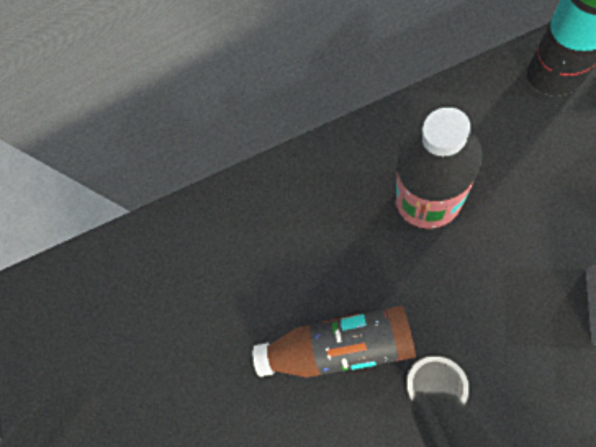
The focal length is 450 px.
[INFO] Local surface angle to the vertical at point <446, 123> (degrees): 90
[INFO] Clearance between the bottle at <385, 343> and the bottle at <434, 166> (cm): 8.1
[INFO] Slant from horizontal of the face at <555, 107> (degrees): 0
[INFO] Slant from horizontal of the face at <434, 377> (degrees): 0
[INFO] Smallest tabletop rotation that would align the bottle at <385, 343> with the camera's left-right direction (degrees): 11
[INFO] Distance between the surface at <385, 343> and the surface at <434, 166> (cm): 15.9
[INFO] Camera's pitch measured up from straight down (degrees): 20
